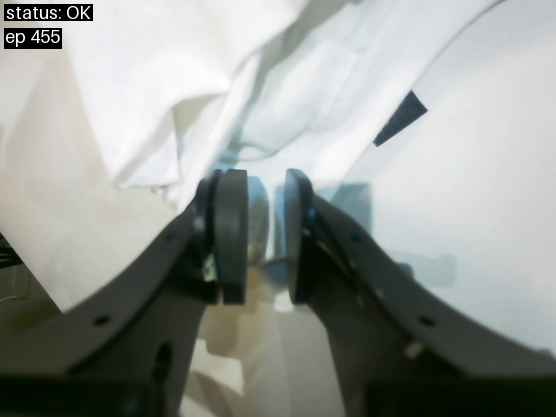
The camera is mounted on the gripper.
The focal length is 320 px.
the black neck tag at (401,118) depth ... 4.5 inches
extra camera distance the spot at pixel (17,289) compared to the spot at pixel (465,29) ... 41.8 inches
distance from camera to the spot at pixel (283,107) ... 4.5 inches
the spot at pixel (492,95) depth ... 4.1 inches
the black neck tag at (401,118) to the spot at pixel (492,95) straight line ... 1.1 inches
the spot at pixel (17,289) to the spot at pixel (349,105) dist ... 58.2 inches
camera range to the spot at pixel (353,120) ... 4.6 inches
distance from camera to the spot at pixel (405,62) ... 4.3 inches
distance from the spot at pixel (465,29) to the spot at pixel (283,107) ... 2.6 inches
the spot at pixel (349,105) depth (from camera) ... 4.5 inches
